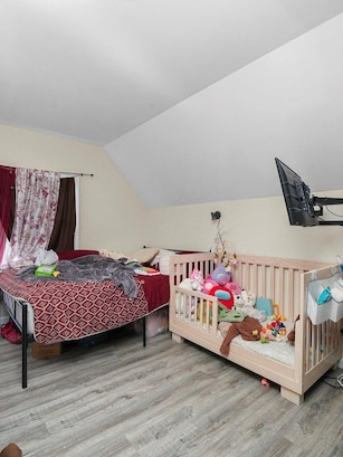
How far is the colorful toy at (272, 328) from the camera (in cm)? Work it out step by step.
Edges: (273, 315), (273, 341)
Physical size: about 22.6 cm
Apparent size = 341 - 315 = 26 px
Focal length: about 260 px
Distance = focal length * physical size / apparent size = 260 * 22.6 / 26 = 226.0 cm
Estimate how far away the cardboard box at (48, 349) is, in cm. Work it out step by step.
Edges: (31, 350), (61, 351)
Physical size: about 28.2 cm
Apparent size = sqrt((61 - 31)^2 + (351 - 350)^2) = 30 px
Distance = focal length * physical size / apparent size = 260 * 28.2 / 30 = 244.4 cm
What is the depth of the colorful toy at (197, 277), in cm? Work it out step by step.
Edges: (195, 267), (200, 291)
Physical size: about 26.2 cm
Apparent size = sqrt((200 - 195)^2 + (291 - 267)^2) = 25 px
Distance = focal length * physical size / apparent size = 260 * 26.2 / 25 = 272.5 cm
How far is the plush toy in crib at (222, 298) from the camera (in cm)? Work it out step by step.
Edges: (212, 288), (233, 307)
Physical size: about 28.3 cm
Apparent size = sqrt((233 - 212)^2 + (307 - 288)^2) = 28 px
Distance = focal length * physical size / apparent size = 260 * 28.3 / 28 = 262.8 cm
